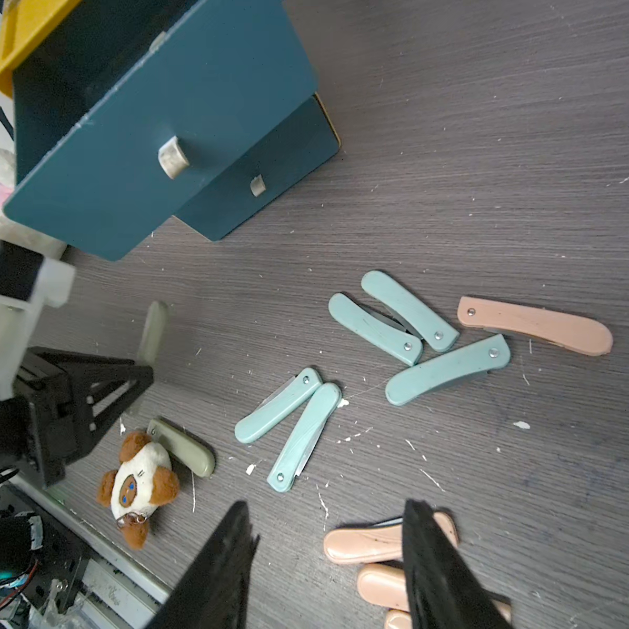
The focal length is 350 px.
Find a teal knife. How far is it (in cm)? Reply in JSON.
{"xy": [298, 388], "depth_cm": 32.3}
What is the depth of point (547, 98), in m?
0.307
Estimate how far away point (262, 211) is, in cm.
42.2
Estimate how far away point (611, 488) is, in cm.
21.7
